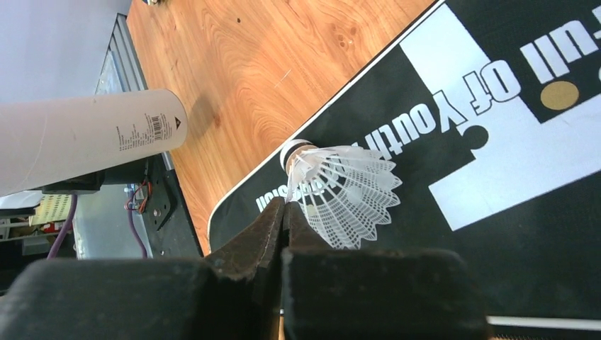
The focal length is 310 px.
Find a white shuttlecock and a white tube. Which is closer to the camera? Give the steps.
White shuttlecock: pixel (343, 182), depth ≈ 19.0 cm
White tube: pixel (69, 137), depth ≈ 22.9 cm
Depths: 19.0 < 22.9
Closer: white shuttlecock
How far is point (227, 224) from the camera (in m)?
0.279
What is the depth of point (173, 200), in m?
0.396
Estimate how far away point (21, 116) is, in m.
0.210
